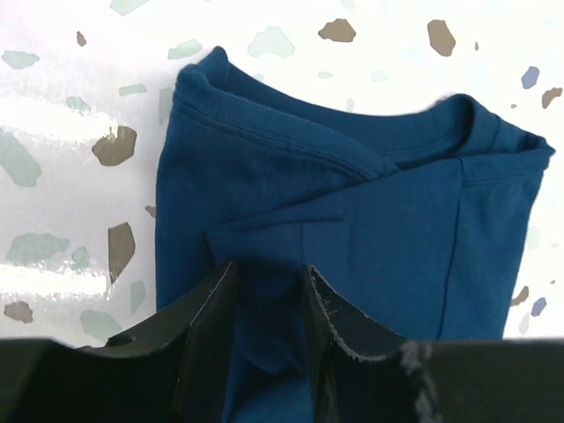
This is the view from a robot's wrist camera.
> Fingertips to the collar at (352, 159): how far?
6.6 cm
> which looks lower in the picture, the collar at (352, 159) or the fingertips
the fingertips
